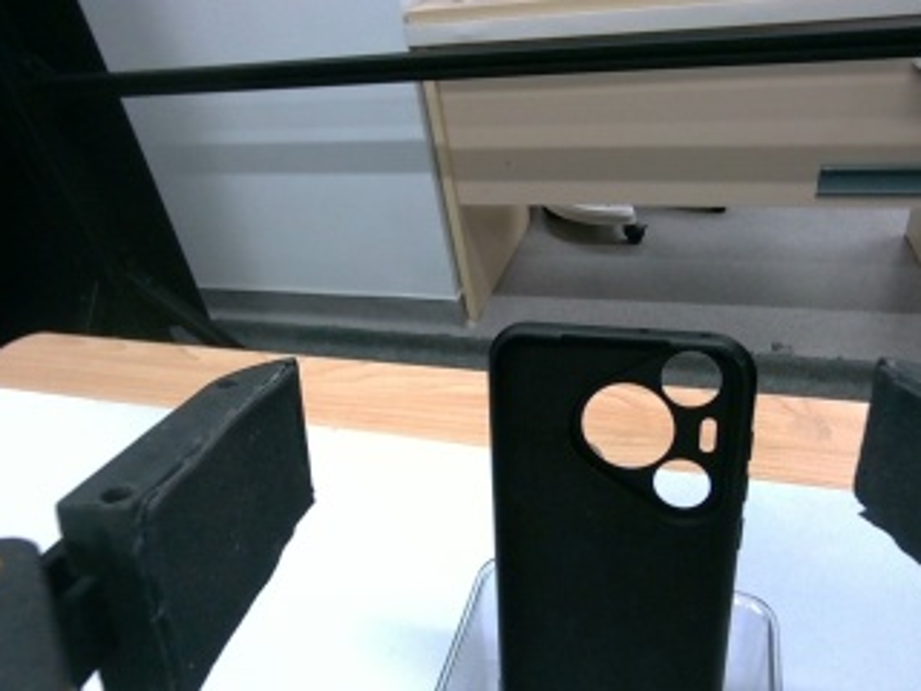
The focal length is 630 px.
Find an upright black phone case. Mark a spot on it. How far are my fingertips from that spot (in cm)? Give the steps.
Where the fingertips would meet: pixel (577, 381), depth ≈ 11.2 cm
Upright black phone case: pixel (617, 505), depth ≈ 20.0 cm
Ahead = object depth - fingertip depth = 20.0 - 11.2 = 8.8 cm
Right of the fingertips ≈ 2.0 cm
Down from the fingertips ≈ 4.5 cm
Total distance = √(ahead² + right² + down²) = √(8.8² + 2.0² + 4.5²) = 10.1 cm
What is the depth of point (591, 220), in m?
1.91
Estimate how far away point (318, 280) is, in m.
1.71
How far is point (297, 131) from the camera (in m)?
1.45
